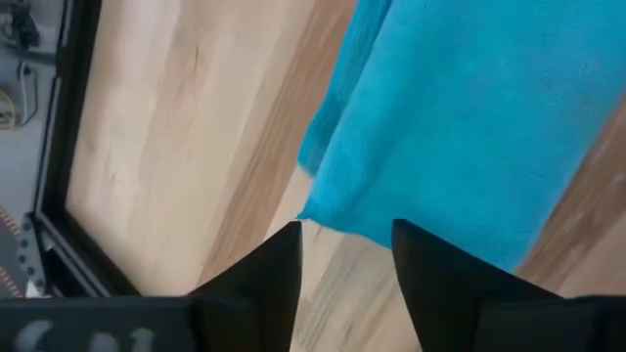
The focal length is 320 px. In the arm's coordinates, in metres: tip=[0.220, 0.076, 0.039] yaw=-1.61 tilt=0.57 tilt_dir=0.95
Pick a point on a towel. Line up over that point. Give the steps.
Towel: at (479, 82)
Where the gripper would land: (384, 214)
Error right in the image ≈ 0.040 m
Error up in the image ≈ 0.058 m
Image right, in the arm's axes = (cos(yaw), sin(yaw)) = (cos(-1.61), sin(-1.61)) = (-0.039, -0.999)
Image up, in the arm's axes = (-sin(yaw), cos(yaw)) = (0.999, -0.039)
Move = error right · image right + error up · image up = 0.040 · (-0.039, -0.999) + 0.058 · (0.999, -0.039) = (0.056, -0.042) m
Goal = tip + move = (0.220, 0.076) + (0.056, -0.042) = (0.276, 0.034) m
Distance to move = √(0.056² + (-0.042)²) = 0.070 m
Lined up already (within 0.02 m)? 0.070 ≥ 0.02, so no
